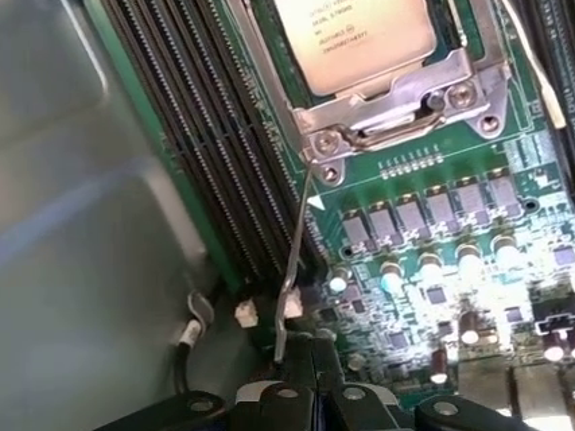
Q1. Please determine whether the cpu at (358, 11) is closer to the camera than the thin metal lever at (290, 279). Write 1 for yes and 0 for no.
A1. 1

Q2. Give an estimate of the distance between pixel (251, 20) and the green board at (445, 193). (Unit: metres) No need to be exact.
A2. 0.09 metres

Q3. Between the green board at (445, 193) and pixel (377, 392), which is nearer the lens?
A3. pixel (377, 392)

Q4. Camera distance of pixel (199, 315) (metres)? No need to be exact.
A4. 0.21 metres

Q5. Would you say pixel (109, 232) or pixel (51, 233) is farther from the camera?
A5. pixel (109, 232)

Q6. depth of pixel (158, 97)
(Unit: metres) No need to be exact.
A6. 0.20 metres

